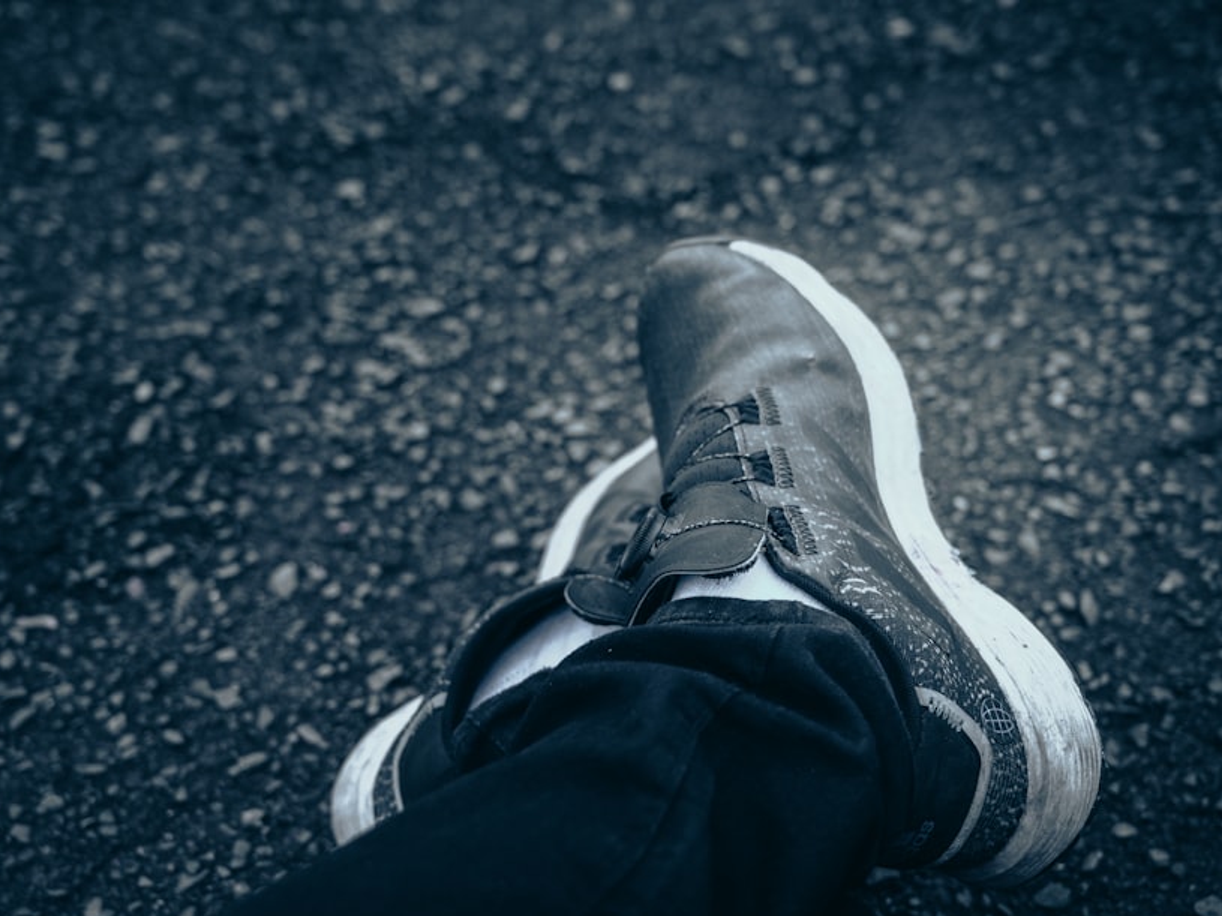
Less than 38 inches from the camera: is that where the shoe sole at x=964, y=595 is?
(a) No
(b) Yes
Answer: (b)
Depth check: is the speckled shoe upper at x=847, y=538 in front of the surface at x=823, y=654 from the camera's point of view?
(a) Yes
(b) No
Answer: (b)
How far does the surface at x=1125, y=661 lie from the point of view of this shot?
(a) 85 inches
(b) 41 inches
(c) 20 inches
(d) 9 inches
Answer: (c)
